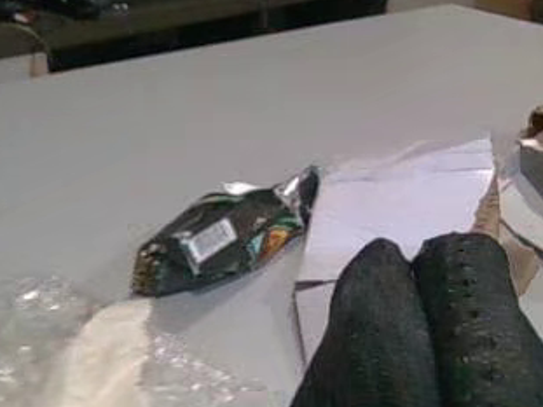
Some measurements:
Q1. how far is point column 187, row 338 from point column 276, row 231 in real life
Give it in cm. Answer in a sentence.
A1. Taking depth into account, point column 276, row 231 and point column 187, row 338 are 7.2 centimetres apart.

Q2. Estimate the distance from the camera to point column 456, row 406. Give it in cm. Answer in a sentence.
A2. The camera sees point column 456, row 406 at a depth of 6.3 centimetres.

Q3. Which is at a greater distance from the camera, point column 372, row 159 or point column 159, row 372? Answer in a sentence.
A3. From the camera's viewpoint, the farther of point column 372, row 159 and point column 159, row 372 is point column 372, row 159.

Q4. how far away is point column 187, row 338 from the camera in this shot
Give it in cm. Answer in a sentence.
A4. The range from the camera to point column 187, row 338 is 29.4 centimetres.

Q5. Estimate the distance from the camera to point column 257, row 292. Give it in cm. Answer in a sentence.
A5. The estimated depth of point column 257, row 292 from the camera is 32.1 centimetres.

